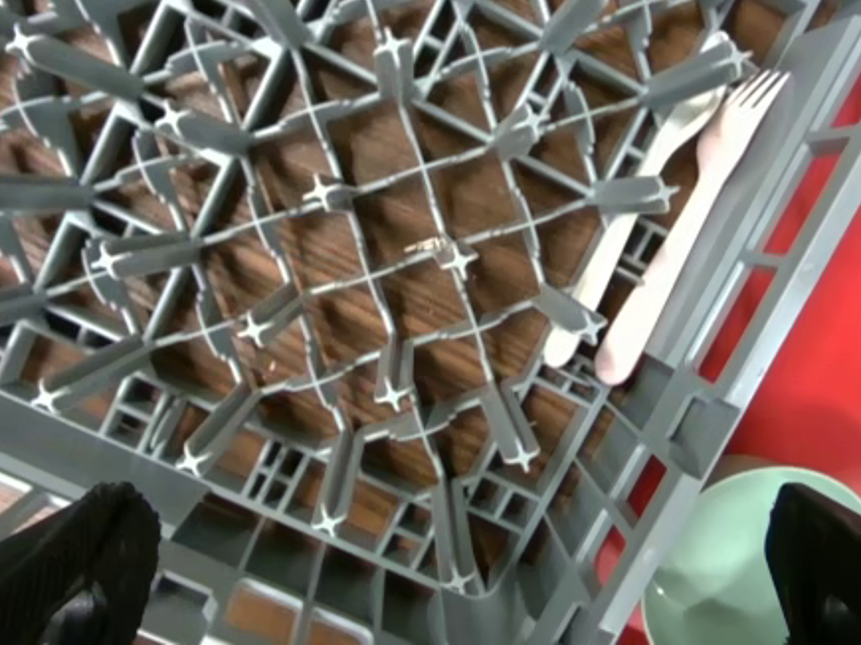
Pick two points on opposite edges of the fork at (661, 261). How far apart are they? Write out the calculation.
Actual size: about 15.7 cm
Edge pixels: (599, 379), (763, 72)
Size in pixels = sqrt((763 - 599)^2 + (379 - 72)^2) = 348 px
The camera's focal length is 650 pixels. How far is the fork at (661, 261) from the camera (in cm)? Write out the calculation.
Depth = focal length * actual size / size in pixels = 650 * 15.7 / 348 = 29.3 cm
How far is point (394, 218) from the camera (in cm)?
30.5
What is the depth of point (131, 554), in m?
0.09
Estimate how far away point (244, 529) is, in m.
0.29
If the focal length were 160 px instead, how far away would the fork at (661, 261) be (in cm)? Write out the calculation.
Depth = focal length * actual size / size in pixels = 160 * 15.7 / 348 = 7.2 cm
